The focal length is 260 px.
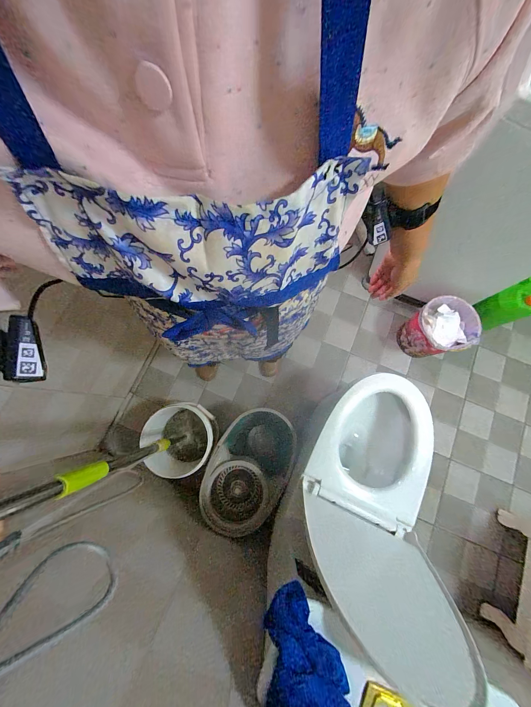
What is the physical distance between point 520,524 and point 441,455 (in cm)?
33.7

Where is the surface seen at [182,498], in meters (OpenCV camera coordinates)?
(-0.299, 0.518, 0.918)

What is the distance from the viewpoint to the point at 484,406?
1234mm

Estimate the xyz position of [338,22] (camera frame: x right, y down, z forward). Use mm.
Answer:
(28, -128, 99)

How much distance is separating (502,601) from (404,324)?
1.160 metres

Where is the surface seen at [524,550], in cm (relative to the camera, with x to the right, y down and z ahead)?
(101.2, 77.0, 100.3)

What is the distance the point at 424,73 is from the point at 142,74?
14.2 centimetres

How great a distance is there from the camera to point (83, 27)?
0.096 meters

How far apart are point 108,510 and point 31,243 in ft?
2.947

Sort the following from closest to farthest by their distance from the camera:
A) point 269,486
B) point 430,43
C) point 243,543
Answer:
1. point 430,43
2. point 243,543
3. point 269,486

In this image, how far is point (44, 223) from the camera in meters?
0.156

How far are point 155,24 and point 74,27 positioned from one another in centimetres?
3.3

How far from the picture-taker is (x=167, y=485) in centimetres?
93.0

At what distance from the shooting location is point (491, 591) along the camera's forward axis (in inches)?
40.51

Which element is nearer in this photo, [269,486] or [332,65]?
[332,65]

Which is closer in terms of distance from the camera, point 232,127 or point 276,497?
point 232,127

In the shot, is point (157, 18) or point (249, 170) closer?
point (157, 18)

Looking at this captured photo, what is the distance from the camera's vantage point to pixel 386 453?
3.022 ft

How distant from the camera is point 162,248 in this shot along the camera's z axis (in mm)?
148

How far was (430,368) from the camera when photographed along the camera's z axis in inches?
53.62

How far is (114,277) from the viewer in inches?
7.72

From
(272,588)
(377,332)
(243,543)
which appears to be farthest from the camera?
(377,332)

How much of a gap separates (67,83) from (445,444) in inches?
60.85
